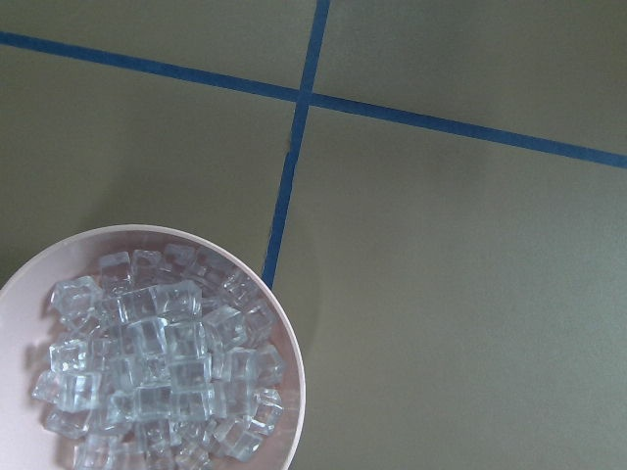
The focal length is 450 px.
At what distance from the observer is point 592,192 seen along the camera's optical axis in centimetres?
36.6

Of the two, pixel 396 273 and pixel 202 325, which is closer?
pixel 202 325

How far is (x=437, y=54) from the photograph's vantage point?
1.188ft

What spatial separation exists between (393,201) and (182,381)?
0.21 m

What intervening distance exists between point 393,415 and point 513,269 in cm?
15.4

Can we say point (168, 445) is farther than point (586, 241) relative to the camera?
No

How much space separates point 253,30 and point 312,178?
0.415 feet

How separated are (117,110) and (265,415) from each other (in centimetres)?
26.2

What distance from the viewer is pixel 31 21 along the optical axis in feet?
1.18

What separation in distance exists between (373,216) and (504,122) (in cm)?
12.9

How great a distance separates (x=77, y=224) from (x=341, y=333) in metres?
0.23

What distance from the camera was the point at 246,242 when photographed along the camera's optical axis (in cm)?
36.6

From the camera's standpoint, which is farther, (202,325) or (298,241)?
(298,241)

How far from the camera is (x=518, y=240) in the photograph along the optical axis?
367mm

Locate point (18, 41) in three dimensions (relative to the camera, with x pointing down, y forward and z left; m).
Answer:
(-0.154, 0.361, 0.238)

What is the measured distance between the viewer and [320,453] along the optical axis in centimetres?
37.0

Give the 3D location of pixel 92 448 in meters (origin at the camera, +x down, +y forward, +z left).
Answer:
(0.150, 0.315, 0.155)

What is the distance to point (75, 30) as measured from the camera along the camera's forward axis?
361mm

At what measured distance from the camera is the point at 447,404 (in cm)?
37.1

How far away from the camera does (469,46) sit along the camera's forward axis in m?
0.36

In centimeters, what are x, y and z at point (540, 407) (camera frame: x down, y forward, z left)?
(14.3, 37.1, -18.5)
